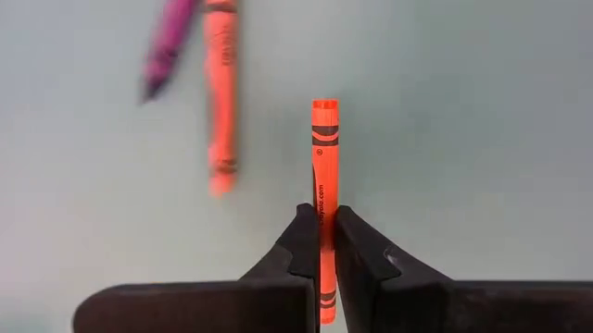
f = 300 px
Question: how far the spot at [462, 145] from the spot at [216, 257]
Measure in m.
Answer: Roughly 0.134m.

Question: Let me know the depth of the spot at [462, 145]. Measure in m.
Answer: It's roughly 0.124m from the lens.

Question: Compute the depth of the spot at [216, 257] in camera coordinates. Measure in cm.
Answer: Roughly 16.5cm.

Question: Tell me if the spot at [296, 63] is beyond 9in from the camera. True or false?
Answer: False

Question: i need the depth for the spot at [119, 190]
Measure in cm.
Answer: The spot at [119, 190] sits about 16.3cm away.

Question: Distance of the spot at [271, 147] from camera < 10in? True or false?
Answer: True

